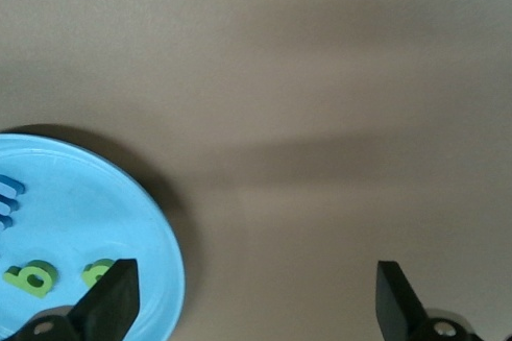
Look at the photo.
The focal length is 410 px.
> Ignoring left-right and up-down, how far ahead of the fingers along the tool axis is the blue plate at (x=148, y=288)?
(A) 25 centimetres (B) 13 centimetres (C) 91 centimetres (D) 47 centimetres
B
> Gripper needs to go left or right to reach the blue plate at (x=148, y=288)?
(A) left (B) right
A
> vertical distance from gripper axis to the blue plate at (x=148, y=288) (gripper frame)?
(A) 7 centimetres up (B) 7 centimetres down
B
